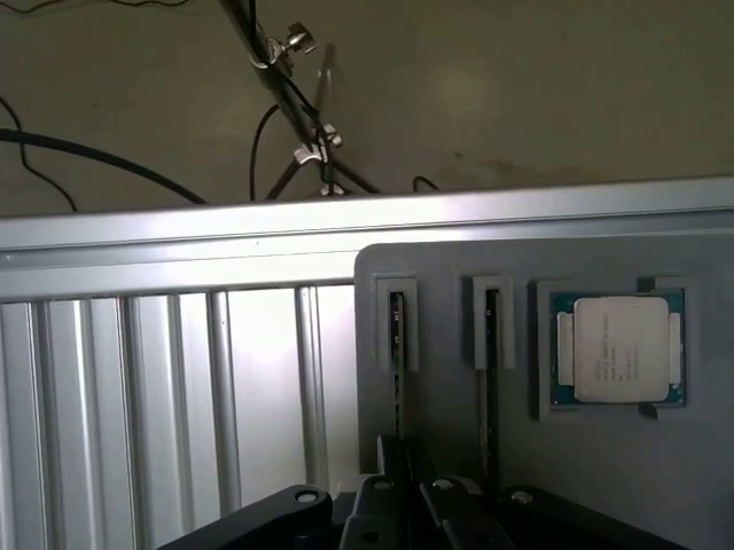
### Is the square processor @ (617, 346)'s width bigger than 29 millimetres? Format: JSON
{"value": true}

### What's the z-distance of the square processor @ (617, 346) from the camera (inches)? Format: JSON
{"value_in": 7.0}

